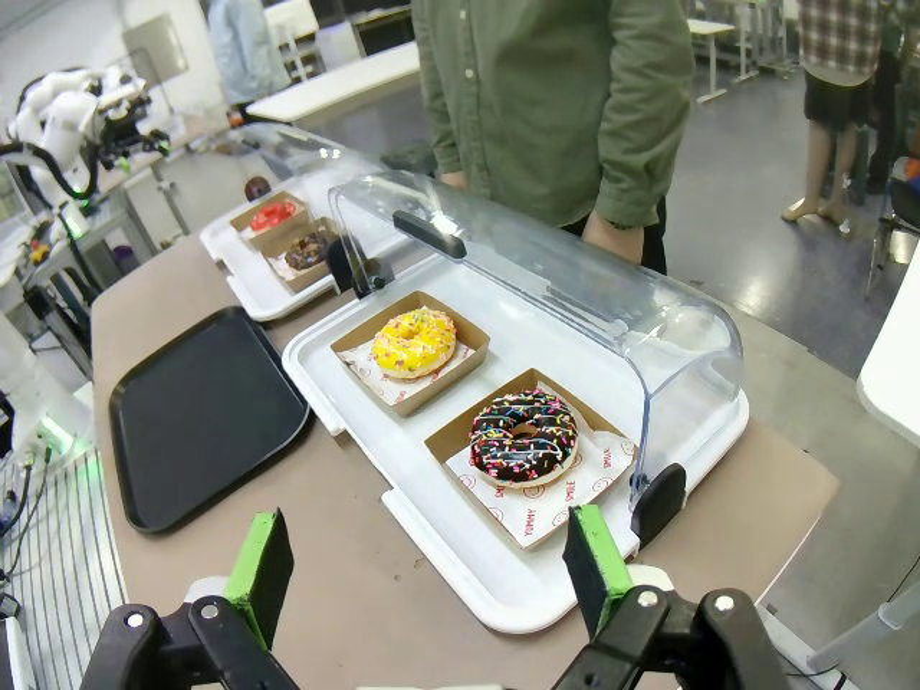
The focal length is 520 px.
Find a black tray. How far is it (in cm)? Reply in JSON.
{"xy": [209, 408], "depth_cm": 61.1}
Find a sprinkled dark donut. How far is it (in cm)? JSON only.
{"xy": [532, 459], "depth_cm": 42.4}
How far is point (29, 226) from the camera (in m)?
1.907
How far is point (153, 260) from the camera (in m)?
1.001
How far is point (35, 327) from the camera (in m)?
1.779
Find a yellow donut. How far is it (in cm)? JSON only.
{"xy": [417, 341], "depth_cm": 56.3}
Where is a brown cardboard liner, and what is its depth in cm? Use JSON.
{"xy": [470, 337], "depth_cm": 56.6}
